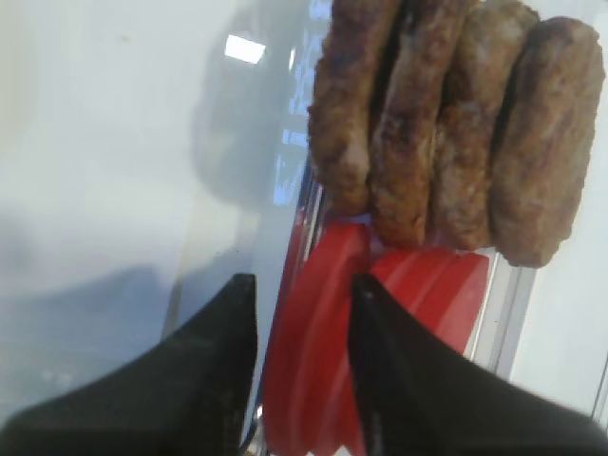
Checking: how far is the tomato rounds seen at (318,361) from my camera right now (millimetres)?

125

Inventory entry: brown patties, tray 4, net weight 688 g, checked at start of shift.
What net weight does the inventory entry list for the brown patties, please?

The entry lists a net weight of 688 g.

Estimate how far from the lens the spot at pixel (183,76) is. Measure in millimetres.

171

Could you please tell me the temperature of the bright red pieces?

Sorry, I can't tell from the photo.

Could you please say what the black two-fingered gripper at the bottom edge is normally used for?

Grasping and moving objects.

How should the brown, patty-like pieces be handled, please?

Please hold them gently by their sides so they don't get squashed or break apart.

